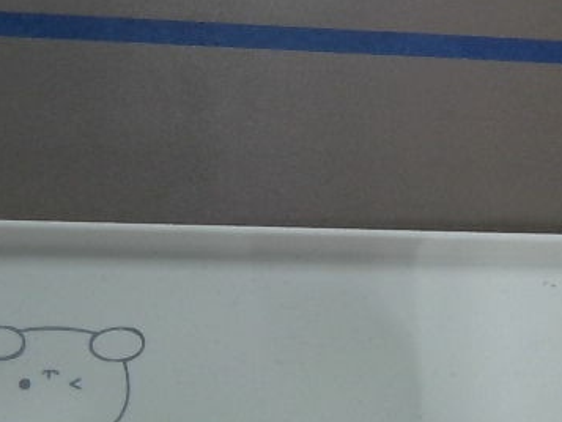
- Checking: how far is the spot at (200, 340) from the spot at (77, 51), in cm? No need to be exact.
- I get 12 cm.
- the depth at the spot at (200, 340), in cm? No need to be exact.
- I'd say 26 cm.
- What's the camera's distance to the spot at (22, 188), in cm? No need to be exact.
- Approximately 27 cm.
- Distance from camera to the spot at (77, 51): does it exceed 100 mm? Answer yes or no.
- Yes
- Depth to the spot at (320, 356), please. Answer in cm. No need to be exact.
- 26 cm from the camera.
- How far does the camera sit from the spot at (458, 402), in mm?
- The depth is 267 mm.
